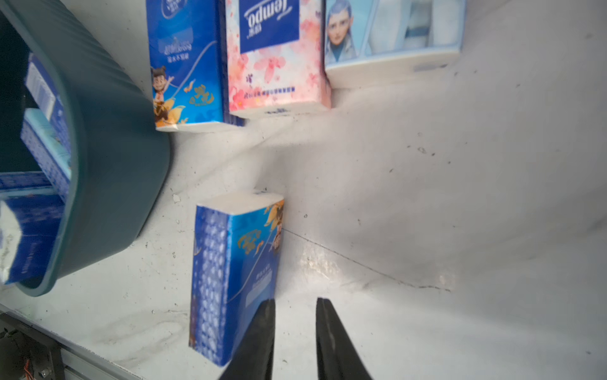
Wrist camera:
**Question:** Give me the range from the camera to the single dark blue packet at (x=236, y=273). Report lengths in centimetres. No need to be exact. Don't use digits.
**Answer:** ten centimetres

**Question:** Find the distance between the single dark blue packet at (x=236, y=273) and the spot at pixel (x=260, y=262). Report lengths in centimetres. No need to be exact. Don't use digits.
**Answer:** two centimetres

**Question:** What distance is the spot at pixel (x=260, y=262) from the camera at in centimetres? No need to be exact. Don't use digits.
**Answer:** eleven centimetres

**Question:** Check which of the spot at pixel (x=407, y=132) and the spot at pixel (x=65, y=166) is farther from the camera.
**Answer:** the spot at pixel (x=65, y=166)

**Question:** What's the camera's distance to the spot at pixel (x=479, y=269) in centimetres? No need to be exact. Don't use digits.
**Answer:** ten centimetres

